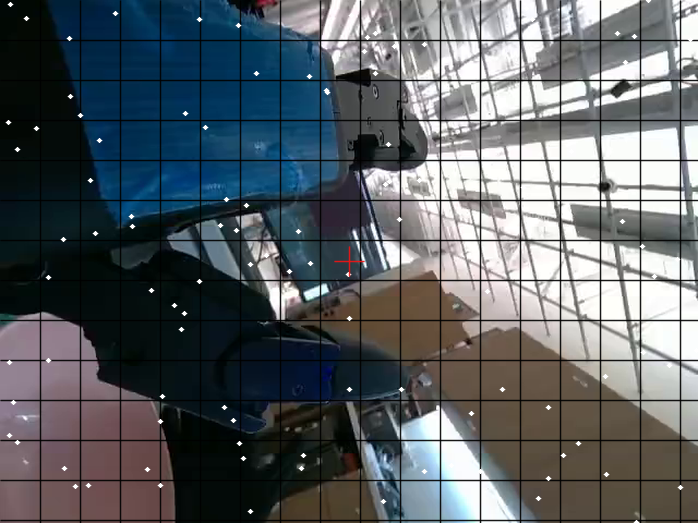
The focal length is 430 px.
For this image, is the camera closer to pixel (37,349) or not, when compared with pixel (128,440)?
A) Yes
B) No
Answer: A
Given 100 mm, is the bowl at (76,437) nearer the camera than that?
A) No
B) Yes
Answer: A
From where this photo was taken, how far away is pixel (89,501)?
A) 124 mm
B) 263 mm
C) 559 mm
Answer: B
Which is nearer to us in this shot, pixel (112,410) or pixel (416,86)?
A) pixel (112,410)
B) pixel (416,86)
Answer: A
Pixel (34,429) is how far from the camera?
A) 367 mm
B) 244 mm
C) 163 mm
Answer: B
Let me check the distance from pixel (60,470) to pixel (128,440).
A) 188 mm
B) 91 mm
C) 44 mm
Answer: C
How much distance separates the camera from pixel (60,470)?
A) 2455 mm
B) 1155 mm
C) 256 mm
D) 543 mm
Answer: C
